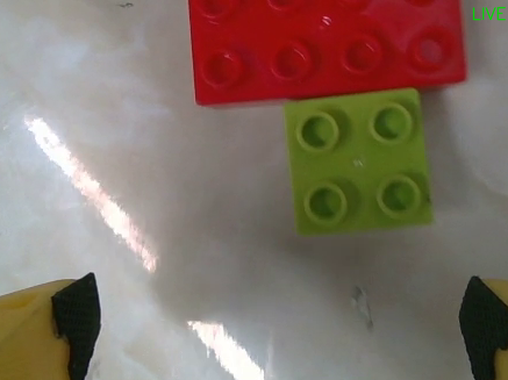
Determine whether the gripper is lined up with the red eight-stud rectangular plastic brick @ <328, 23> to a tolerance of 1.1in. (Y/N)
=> N
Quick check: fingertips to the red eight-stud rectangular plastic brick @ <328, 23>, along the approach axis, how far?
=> 1.5in
